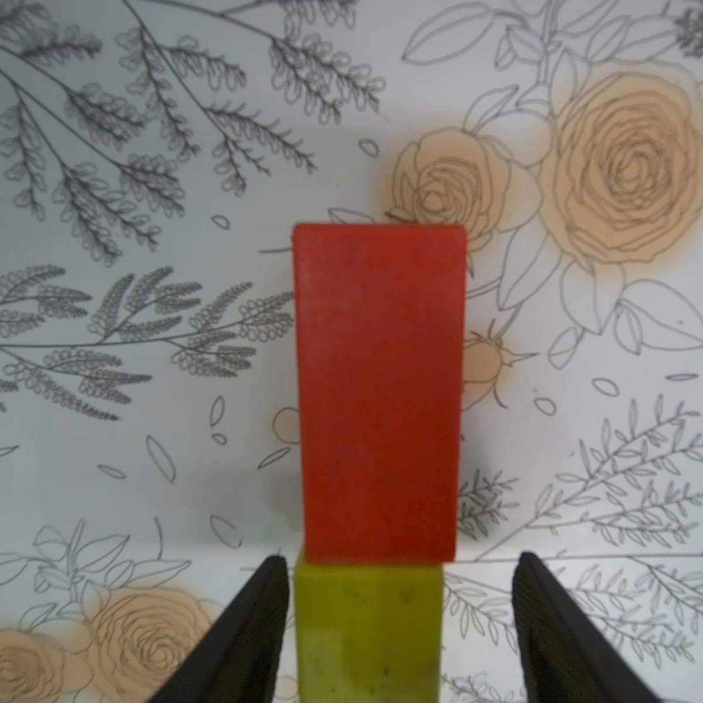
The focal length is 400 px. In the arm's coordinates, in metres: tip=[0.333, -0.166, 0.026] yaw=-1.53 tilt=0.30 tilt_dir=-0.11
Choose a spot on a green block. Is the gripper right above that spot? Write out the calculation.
Green block: at (367, 611)
Spot straight below the gripper: (395, 572)
Gap right in the image ≈ -0.007 m
Gap up in the image ≈ 0.005 m (as if seen from straight overhead; perspective puts the point's pixel below the landing spot)
Image right, in the arm's axes = (cos(yaw), sin(yaw)) = (cos(-1.53), sin(-1.53)) = (0.041, -0.999)
Image up, in the arm's axes = (-sin(yaw), cos(yaw)) = (0.999, 0.041)
Move = gap right · image right + gap up · image up = -0.007 · (0.041, -0.999) + 0.005 · (0.999, 0.041) = (0.005, 0.007) m
Target = tip + move = (0.333, -0.166) + (0.005, 0.007) = (0.338, -0.159) m
Length of the move = √(0.005² + 0.007²) = 0.009 m
Lined up (within 0.02 m)? 0.009 < 0.02, so yes
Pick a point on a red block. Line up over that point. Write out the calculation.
Red block: at (383, 508)
Spot straight below the gripper: (395, 572)
Gap right in the image ≈ -0.003 m
Gap up in the image ≈ 0.026 m
Image right, in the arm's axes = (cos(yaw), sin(yaw)) = (cos(-1.53), sin(-1.53)) = (0.041, -0.999)
Image up, in the arm's axes = (-sin(yaw), cos(yaw)) = (0.999, 0.041)
Move = gap right · image right + gap up · image up = -0.003 · (0.041, -0.999) + 0.026 · (0.999, 0.041) = (0.026, 0.004) m
Target = tip + move = (0.333, -0.166) + (0.026, 0.004) = (0.359, -0.162) m
Length of the move = √(0.026² + 0.004²) = 0.026 m
Lined up to begin with (within 0.02 m)? 0.026 ≥ 0.02, so no
